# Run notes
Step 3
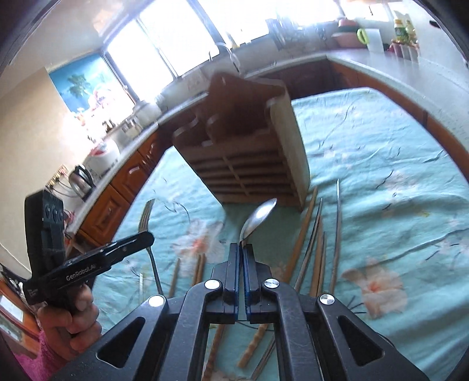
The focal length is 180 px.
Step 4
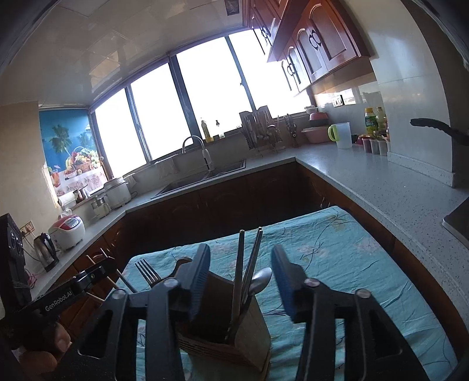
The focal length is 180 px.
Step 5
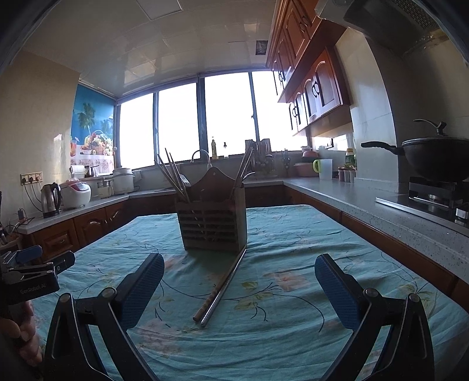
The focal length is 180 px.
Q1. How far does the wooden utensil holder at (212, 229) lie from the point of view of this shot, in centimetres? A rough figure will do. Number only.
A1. 38

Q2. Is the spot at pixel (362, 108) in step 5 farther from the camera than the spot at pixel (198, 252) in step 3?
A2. Yes

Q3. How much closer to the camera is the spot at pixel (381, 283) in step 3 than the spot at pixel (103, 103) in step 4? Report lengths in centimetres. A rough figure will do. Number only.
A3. 166

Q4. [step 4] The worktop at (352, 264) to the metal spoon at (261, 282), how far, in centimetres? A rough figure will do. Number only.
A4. 26

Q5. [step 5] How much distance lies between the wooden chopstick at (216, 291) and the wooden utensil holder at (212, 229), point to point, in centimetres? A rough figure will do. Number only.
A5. 16

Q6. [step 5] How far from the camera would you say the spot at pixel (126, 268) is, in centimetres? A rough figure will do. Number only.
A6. 31

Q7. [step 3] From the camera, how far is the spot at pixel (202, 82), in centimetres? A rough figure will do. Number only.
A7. 160

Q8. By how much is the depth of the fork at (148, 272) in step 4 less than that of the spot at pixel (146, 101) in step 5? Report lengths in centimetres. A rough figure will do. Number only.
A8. 194

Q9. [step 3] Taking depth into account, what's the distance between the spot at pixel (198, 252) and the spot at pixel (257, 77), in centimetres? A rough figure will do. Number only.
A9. 117

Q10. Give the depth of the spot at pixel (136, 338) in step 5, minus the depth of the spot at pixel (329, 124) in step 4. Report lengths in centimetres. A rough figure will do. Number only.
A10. -122

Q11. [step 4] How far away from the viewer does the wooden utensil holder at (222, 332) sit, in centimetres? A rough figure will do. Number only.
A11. 16

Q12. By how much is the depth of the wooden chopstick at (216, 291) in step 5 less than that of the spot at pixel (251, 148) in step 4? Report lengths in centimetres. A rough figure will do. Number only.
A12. 129

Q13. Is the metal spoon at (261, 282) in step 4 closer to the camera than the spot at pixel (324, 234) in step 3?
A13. Yes

